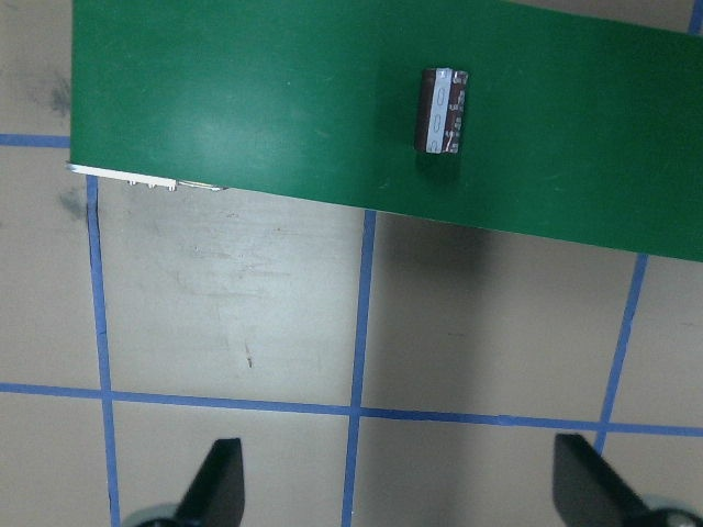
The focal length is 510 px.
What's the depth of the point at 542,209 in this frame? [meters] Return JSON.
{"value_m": 0.370}
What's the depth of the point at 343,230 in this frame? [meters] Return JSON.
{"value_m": 0.445}
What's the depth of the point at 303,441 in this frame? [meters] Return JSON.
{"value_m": 0.502}
